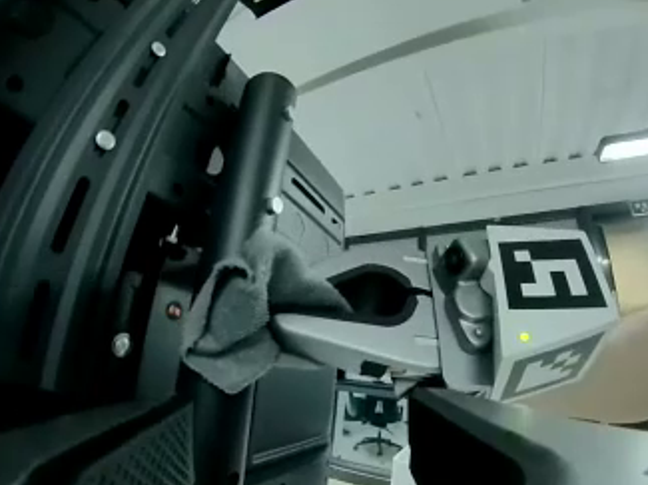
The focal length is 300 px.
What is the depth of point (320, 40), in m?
1.25
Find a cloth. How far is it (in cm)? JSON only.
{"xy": [228, 342], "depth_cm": 16.1}
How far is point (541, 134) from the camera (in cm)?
193.5
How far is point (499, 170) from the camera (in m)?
2.47
